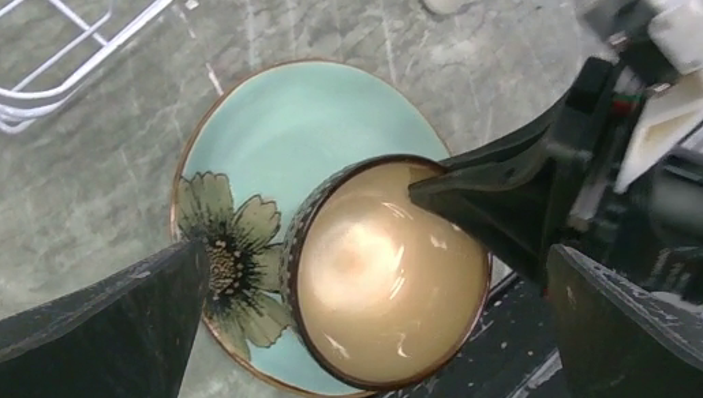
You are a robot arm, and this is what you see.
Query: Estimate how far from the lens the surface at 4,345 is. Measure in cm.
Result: about 8.6 cm
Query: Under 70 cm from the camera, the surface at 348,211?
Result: yes
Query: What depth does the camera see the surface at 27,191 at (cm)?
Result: about 29.5 cm
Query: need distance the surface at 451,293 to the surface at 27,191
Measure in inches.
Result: about 8.4 in
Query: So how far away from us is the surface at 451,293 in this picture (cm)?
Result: about 30.4 cm
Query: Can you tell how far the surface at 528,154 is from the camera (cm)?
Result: about 23.2 cm
